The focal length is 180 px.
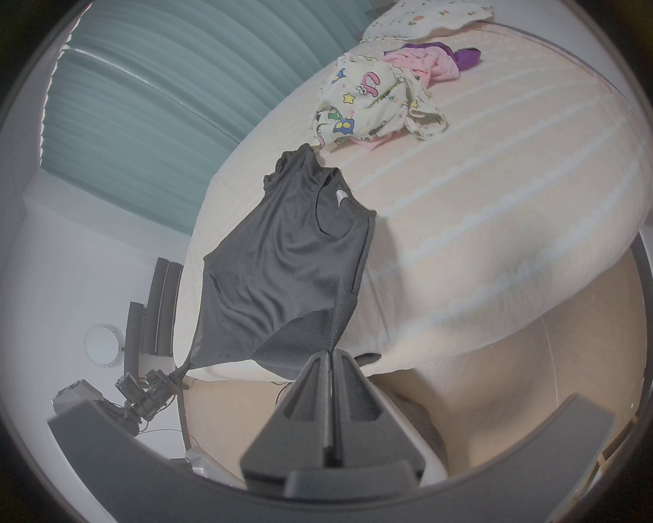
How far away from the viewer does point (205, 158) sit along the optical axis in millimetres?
1387

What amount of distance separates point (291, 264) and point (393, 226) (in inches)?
7.23

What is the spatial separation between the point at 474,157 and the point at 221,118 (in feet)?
5.913

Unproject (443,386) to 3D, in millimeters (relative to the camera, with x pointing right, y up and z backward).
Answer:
(371, -393, -423)

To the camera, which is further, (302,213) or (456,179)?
(302,213)

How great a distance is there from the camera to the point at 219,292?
46.0cm

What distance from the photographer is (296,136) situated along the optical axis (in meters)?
0.502

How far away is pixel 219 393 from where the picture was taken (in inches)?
40.62

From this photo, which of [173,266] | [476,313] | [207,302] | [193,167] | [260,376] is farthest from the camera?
[173,266]

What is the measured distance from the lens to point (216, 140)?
1267 mm

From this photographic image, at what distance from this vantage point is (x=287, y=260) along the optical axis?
12.72 inches

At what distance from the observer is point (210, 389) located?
1.134m

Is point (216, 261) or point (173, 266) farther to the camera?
point (173, 266)

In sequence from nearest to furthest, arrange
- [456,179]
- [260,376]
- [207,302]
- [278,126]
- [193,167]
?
[456,179] < [260,376] < [207,302] < [278,126] < [193,167]

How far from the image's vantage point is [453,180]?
19.2cm

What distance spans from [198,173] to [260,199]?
1.721m

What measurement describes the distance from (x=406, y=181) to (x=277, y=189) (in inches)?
12.61

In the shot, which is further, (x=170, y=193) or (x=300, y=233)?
(x=170, y=193)

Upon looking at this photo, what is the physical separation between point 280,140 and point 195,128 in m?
1.336

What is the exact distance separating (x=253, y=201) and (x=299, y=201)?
0.815 feet

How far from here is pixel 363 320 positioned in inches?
8.41

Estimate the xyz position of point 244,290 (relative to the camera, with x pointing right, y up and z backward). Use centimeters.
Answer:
(-18.8, -6.5, -38.1)

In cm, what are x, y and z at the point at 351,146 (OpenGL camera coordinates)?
(5.2, 24.1, -32.8)
